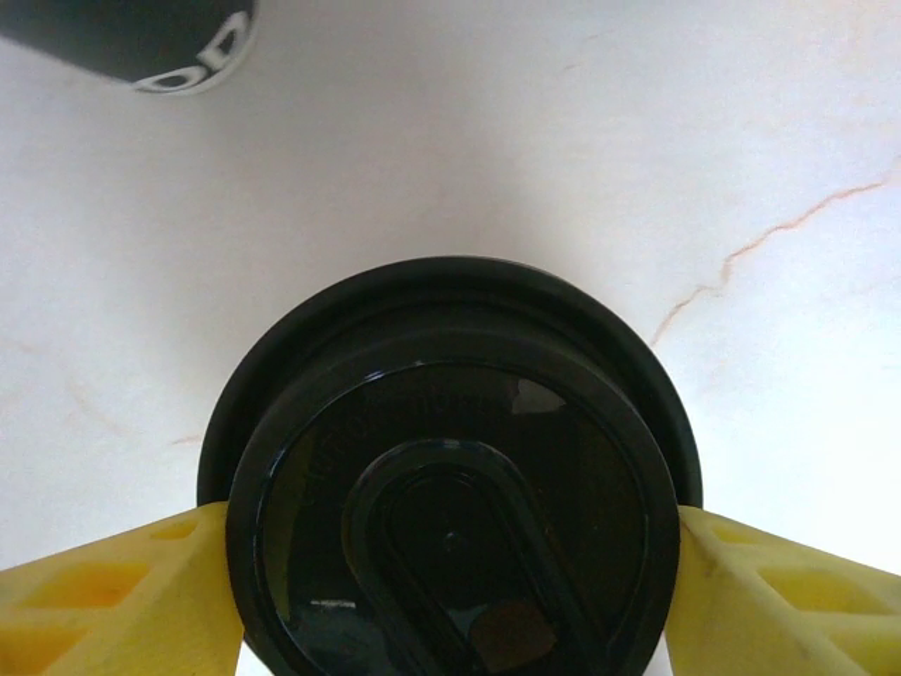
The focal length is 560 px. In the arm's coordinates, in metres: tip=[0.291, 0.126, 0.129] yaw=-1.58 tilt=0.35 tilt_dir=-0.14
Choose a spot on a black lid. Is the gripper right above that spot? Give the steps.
Black lid: pixel (448, 449)
Spot straight below the gripper: (455, 535)
Offset right in the picture ≈ -0.002 m
Offset up in the picture ≈ 0.020 m
Picture right, in the arm's axes = (cos(yaw), sin(yaw)) = (cos(-1.58), sin(-1.58)) = (-0.009, -1.000)
Picture up, in the arm's axes = (-sin(yaw), cos(yaw)) = (1.000, -0.009)
Move = offset right * picture right + offset up * picture up = -0.002 * (-0.009, -1.000) + 0.020 * (1.000, -0.009) = (0.020, 0.002) m
New position = tip + move = (0.291, 0.126) + (0.020, 0.002) = (0.311, 0.128) m
Length of the move = sqrt(0.020^2 + 0.002^2) = 0.02010 m
Lined up (within 0.02 m)? 0.02010 >= 0.02, so no
